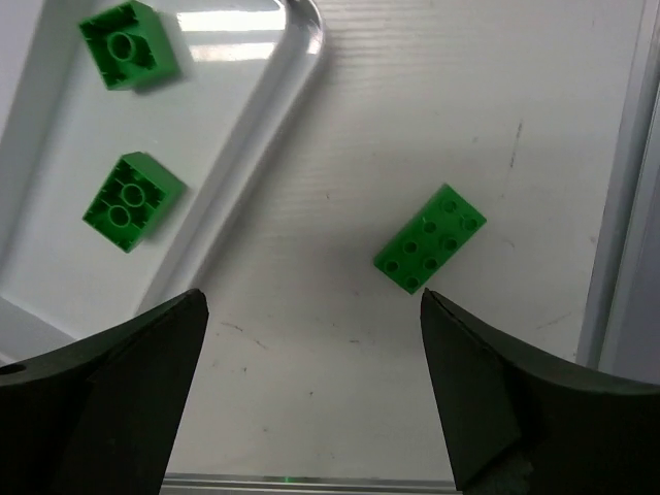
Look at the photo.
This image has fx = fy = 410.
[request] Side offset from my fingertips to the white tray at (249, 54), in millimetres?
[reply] Left 37 millimetres
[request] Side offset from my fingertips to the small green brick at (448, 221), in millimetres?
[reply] Right 72 millimetres
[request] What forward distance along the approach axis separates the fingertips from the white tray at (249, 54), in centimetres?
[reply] ~13.2 centimetres
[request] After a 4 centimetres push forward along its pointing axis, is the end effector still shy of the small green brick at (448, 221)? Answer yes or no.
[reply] Yes
